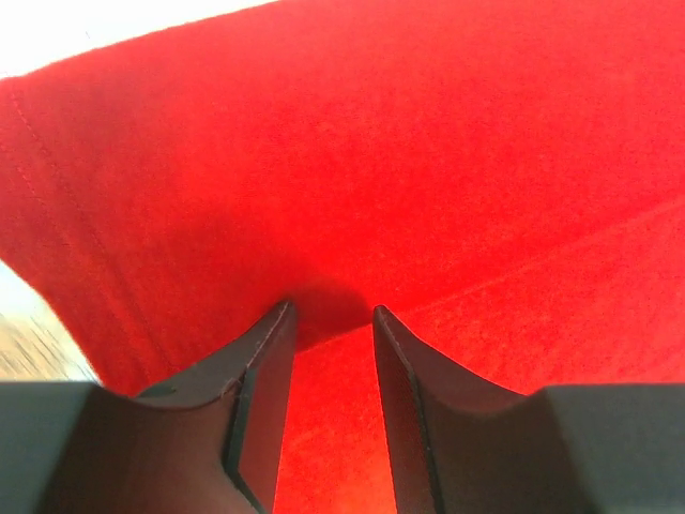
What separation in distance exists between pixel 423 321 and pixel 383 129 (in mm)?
73

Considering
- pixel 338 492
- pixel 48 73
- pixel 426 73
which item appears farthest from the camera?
pixel 338 492

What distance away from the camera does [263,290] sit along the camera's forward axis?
5.55 inches

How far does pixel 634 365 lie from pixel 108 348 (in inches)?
9.03

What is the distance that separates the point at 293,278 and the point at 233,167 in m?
0.041

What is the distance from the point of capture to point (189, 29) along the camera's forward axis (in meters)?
0.108

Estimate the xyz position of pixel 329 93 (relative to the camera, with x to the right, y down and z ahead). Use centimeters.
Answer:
(-0.1, -4.9, 12.4)

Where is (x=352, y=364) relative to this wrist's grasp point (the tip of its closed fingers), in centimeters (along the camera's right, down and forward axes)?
(0.8, 2.2, 1.1)

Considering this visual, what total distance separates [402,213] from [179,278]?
3.01 inches

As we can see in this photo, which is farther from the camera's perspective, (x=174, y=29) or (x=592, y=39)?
(x=592, y=39)

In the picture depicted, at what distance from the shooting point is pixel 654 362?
20.4 cm

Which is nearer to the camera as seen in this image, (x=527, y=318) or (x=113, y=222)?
(x=113, y=222)

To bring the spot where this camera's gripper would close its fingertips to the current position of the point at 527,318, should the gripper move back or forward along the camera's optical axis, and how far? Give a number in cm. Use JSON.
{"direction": "forward", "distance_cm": 2.4}

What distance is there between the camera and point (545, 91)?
0.141m

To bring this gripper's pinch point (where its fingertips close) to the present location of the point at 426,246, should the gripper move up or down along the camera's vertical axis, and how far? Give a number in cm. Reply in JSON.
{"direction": "up", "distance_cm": 2.3}

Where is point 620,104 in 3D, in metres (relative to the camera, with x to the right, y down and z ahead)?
(0.103, -0.056, 0.149)

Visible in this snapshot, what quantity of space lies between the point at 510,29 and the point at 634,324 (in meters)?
0.144

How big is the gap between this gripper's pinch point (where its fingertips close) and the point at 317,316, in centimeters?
0.5

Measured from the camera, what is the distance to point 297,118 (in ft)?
0.407

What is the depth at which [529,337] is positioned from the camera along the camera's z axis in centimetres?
17.8

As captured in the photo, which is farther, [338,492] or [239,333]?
[338,492]

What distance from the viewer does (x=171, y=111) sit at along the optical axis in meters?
0.115

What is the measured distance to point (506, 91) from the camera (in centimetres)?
13.8

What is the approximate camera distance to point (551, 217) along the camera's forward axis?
159mm

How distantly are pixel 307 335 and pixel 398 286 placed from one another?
0.123 feet

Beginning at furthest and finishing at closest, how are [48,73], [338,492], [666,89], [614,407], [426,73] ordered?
[338,492] > [666,89] > [426,73] > [48,73] > [614,407]

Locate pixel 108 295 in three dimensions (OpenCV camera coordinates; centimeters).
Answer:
(-7.0, 1.1, 13.0)
